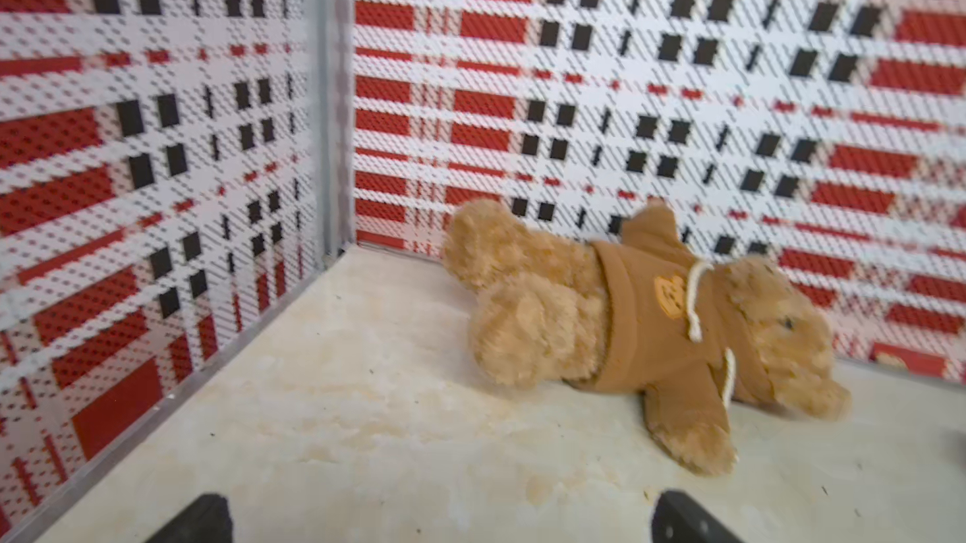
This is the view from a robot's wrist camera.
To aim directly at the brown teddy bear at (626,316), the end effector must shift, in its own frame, down.
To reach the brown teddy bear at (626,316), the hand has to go right.
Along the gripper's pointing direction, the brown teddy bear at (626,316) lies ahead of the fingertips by 206 millimeters.
